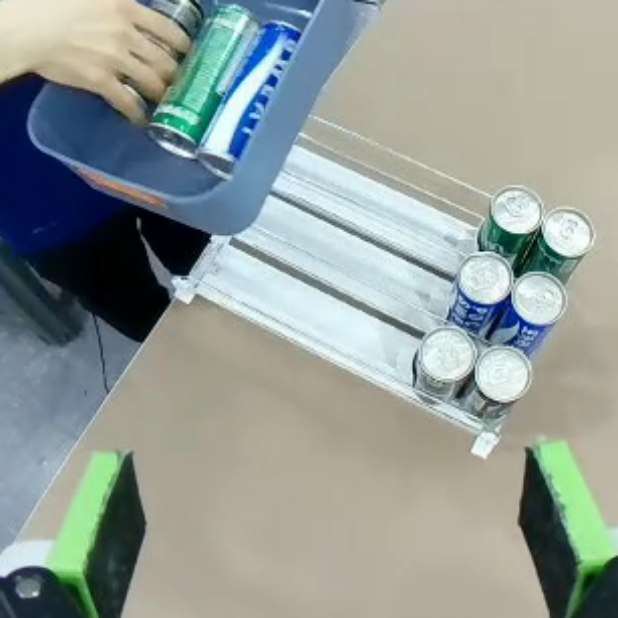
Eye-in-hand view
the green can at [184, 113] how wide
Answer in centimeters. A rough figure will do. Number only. 4
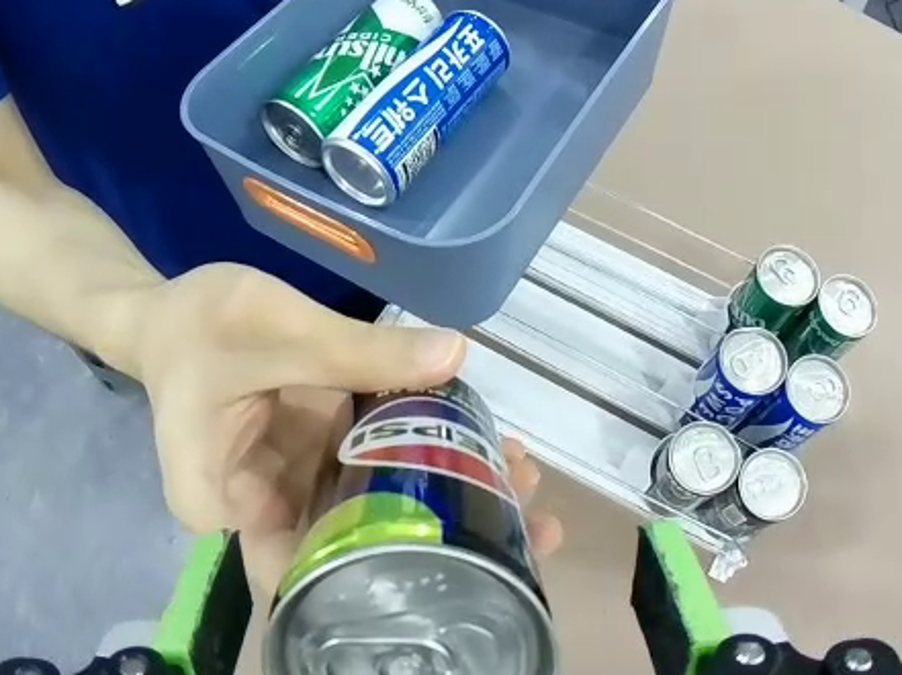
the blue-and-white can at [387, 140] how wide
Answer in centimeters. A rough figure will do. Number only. 5
